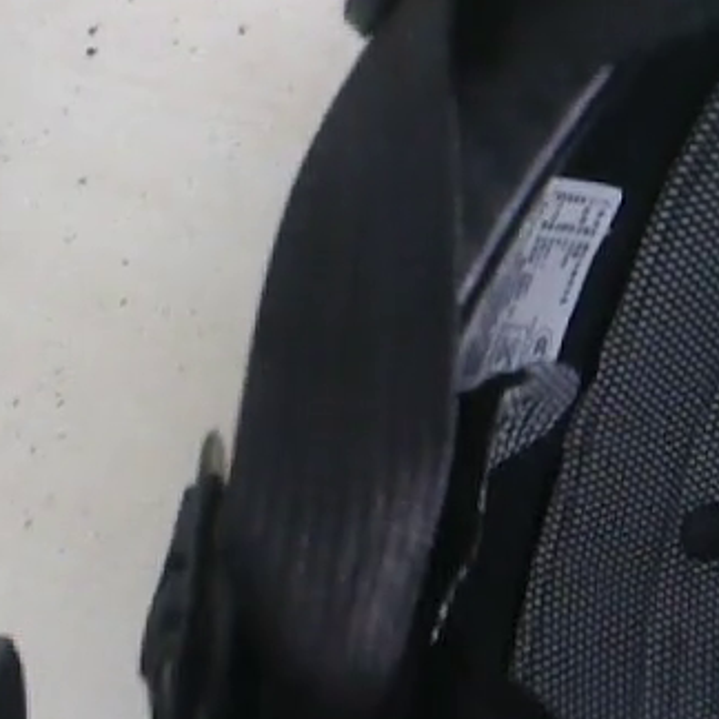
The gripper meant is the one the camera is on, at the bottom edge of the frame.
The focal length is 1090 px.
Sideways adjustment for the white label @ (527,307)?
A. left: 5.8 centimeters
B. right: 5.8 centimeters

B. right: 5.8 centimeters

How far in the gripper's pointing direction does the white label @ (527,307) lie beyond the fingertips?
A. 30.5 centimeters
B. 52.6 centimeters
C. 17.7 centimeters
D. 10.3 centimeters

D. 10.3 centimeters

